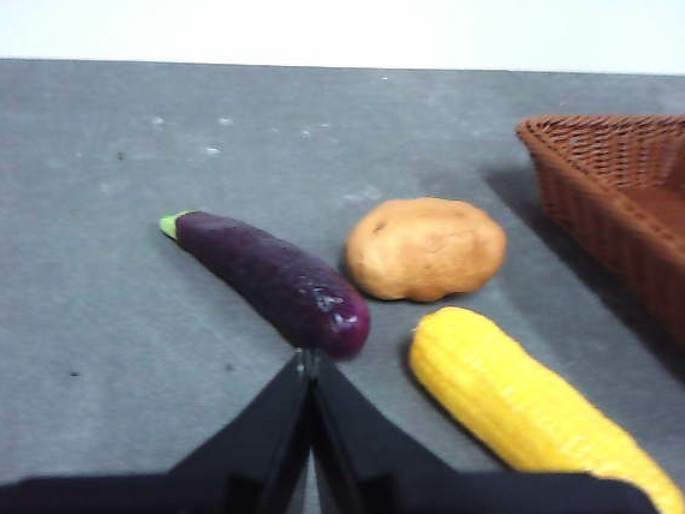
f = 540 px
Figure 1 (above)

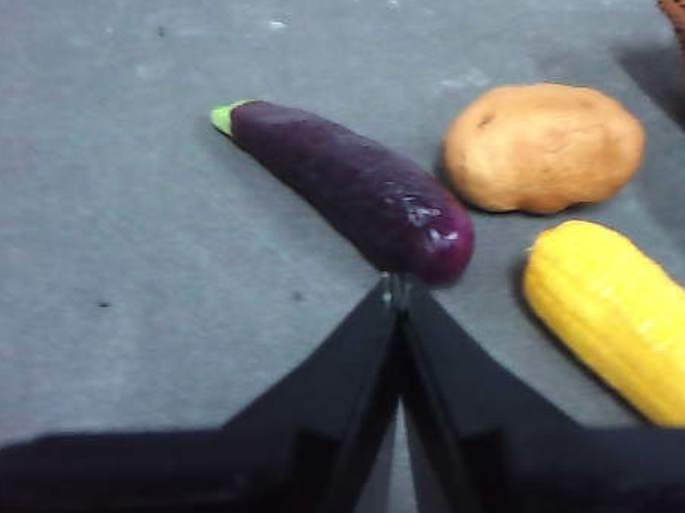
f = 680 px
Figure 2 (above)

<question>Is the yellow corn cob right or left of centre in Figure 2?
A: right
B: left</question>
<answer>A: right</answer>
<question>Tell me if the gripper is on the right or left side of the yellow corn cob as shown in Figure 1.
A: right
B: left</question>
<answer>B: left</answer>
